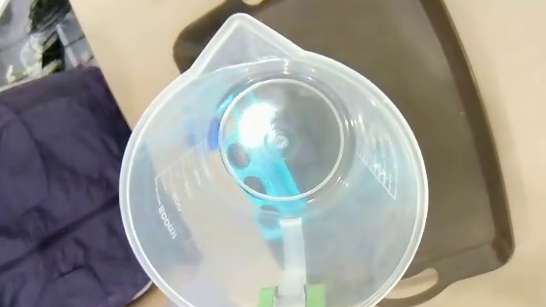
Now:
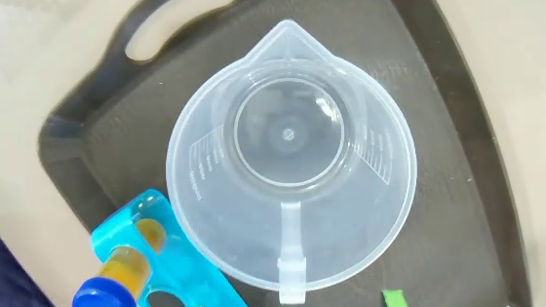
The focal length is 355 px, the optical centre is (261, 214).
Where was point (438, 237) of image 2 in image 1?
[436, 153]
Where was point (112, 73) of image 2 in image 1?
[231, 9]
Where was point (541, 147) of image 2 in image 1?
[528, 104]
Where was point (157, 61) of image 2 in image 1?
[260, 6]
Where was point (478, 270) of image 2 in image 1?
[469, 191]
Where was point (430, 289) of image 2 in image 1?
[429, 196]
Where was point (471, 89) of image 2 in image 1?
[458, 45]
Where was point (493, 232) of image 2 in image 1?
[482, 161]
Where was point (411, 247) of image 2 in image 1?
hidden
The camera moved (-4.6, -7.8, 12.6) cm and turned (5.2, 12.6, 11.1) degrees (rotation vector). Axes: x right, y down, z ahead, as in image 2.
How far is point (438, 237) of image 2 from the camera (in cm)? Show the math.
Match in image 1: (436, 153)
Lens distortion: too large to triangulate
Estimated depth ~ 26.0 cm
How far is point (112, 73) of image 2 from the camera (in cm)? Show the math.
Match in image 1: (231, 9)
Lens distortion: too large to triangulate
Estimated depth ~ 21.1 cm
